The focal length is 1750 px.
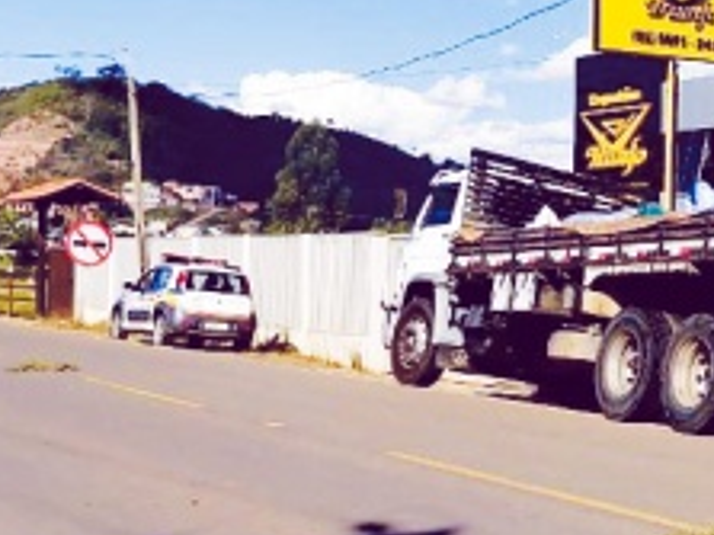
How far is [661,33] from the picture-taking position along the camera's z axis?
3748 cm

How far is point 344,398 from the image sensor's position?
21.7m

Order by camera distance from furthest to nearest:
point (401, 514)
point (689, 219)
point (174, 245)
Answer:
point (174, 245), point (689, 219), point (401, 514)

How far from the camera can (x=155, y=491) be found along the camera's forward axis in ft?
40.9

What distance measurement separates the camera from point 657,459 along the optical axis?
14.8 meters

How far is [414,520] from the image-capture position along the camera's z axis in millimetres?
11006

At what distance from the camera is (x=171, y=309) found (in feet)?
116

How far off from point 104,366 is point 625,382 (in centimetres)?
1059

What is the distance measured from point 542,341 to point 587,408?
110cm

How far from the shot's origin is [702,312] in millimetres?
18158

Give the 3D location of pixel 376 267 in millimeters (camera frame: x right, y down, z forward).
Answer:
(361, 0, 31167)

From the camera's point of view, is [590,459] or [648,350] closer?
[590,459]

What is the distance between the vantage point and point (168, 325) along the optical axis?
35439mm

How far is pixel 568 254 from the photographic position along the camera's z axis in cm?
1983

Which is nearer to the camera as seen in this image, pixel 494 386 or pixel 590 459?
pixel 590 459

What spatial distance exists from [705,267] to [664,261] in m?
0.56

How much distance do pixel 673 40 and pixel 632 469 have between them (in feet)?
81.4

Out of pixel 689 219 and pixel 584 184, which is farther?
pixel 584 184

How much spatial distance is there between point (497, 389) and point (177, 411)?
7.13 m

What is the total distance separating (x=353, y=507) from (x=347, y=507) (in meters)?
0.04

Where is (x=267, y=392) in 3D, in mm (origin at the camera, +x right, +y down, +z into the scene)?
(-1093, 1564, 22372)

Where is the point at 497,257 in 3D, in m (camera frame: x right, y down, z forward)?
(1.74, -0.12, 21.67)

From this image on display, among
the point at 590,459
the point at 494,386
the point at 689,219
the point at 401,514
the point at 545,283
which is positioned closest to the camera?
the point at 401,514
